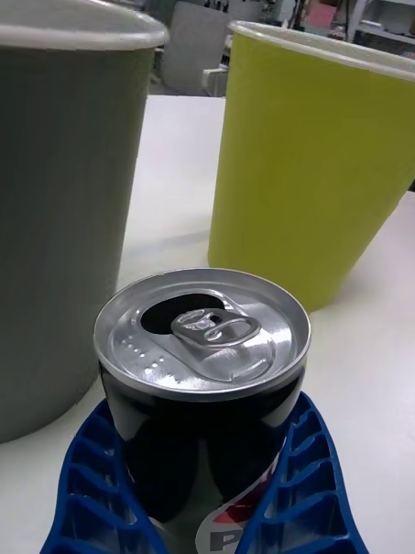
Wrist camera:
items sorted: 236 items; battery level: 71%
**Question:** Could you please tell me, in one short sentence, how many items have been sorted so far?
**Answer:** So far, 236 items have been sorted.

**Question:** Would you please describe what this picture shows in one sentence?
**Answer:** An opened black drink can is held between two blue gripper fingers above a white table, with a gray bin on the left and a yellow-green bin on the right.

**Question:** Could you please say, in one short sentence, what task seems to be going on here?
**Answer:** The gripper seems to be moving a drink can, perhaps to sort it into one of the bins.

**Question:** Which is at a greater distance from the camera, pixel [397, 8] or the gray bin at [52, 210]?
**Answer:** pixel [397, 8]

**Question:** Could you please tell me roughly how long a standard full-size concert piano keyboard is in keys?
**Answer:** 88 keys

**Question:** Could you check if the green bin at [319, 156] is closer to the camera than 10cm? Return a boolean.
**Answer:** false

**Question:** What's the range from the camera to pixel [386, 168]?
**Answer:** roughly 26.5cm

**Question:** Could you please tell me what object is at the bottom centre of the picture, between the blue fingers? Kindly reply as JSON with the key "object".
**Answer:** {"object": "drink can"}

